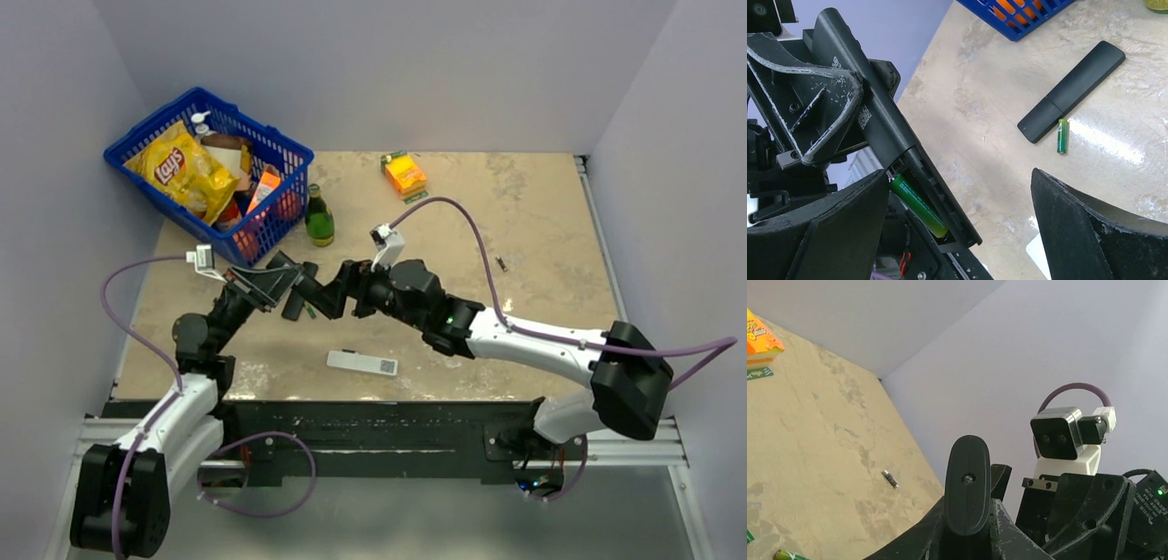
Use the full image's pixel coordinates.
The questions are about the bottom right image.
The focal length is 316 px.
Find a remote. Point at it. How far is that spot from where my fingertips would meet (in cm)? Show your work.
Where the fingertips would meet: pixel (971, 505), depth ≈ 14.8 cm
Remote: pixel (968, 487), depth ≈ 10.1 cm
Forward = object depth - fingertip depth = 10.1 - 14.8 = -4.7 cm
Right of the fingertips ≈ 0.1 cm
Down from the fingertips ≈ -1.3 cm
Distance = √(forward² + right² + down²) = √((-4.7)² + 0.1² + (-1.3)²) = 4.9 cm
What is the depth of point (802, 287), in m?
0.590
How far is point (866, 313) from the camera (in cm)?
73.2
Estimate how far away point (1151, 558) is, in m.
0.314
